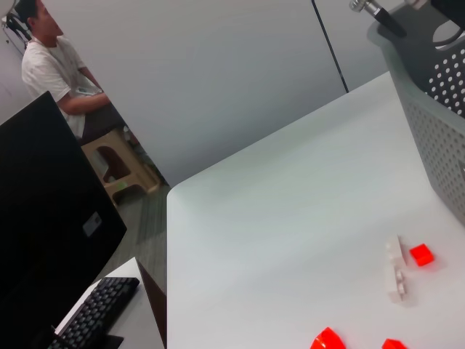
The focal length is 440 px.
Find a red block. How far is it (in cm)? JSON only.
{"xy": [421, 255], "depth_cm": 41.1}
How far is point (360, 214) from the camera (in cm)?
50.8
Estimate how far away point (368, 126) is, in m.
0.649
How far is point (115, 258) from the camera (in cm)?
216.4
